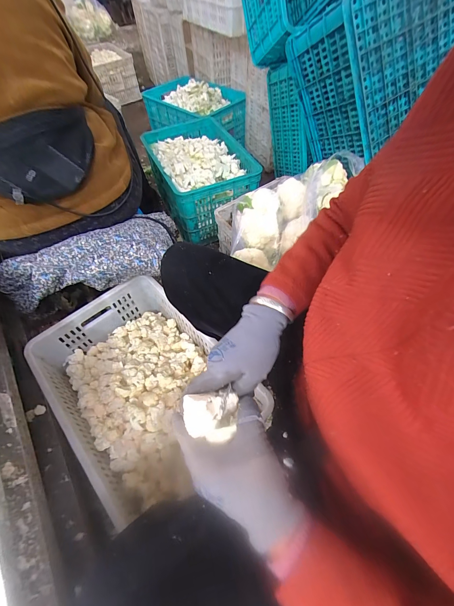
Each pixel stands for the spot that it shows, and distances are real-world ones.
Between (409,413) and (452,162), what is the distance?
0.521 ft

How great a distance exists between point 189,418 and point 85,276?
1.625ft

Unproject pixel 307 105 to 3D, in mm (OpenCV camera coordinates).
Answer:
(261, -637, 892)

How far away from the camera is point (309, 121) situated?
93.6cm

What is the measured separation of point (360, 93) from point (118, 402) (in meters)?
0.97

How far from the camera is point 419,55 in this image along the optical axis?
72.4 centimetres

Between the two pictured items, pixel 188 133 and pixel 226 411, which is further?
pixel 188 133

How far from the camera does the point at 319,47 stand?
0.73 meters

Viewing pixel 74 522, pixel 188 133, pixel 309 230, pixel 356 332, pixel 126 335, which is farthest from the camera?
pixel 188 133

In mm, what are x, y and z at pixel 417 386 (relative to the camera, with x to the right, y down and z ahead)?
(117, 51, 169)

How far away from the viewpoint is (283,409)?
1.319ft

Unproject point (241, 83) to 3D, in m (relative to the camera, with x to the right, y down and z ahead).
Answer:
(0.077, -1.157, 1.459)

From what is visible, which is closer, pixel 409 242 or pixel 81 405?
pixel 409 242

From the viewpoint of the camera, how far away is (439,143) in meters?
0.16

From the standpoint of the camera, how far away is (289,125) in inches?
42.95

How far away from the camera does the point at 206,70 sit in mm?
1499

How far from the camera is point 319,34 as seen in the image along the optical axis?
27.76 inches

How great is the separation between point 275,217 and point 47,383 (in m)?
0.69

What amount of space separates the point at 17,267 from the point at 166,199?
67.0cm

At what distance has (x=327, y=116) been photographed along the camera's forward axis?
0.85m

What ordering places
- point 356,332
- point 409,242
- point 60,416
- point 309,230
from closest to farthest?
point 409,242
point 356,332
point 309,230
point 60,416

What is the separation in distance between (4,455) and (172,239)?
0.59 m

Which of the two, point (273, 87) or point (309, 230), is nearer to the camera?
point (309, 230)
